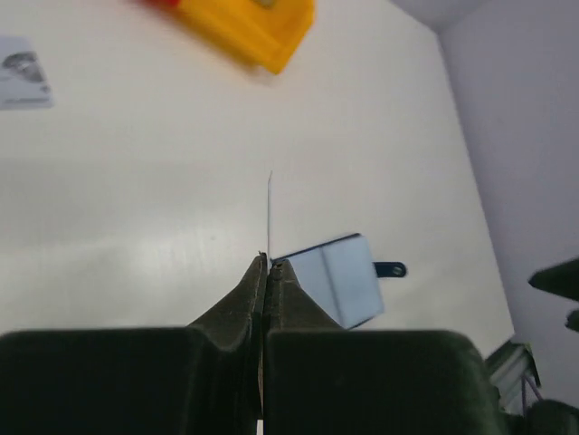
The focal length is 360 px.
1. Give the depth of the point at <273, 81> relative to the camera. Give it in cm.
41.9 centimeters
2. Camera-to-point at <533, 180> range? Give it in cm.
73.3 centimeters
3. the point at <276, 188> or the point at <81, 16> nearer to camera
the point at <81, 16>
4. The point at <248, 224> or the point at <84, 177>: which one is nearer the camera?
the point at <84, 177>
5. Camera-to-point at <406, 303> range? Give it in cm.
50.0 centimeters
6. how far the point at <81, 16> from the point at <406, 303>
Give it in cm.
48.6 centimeters
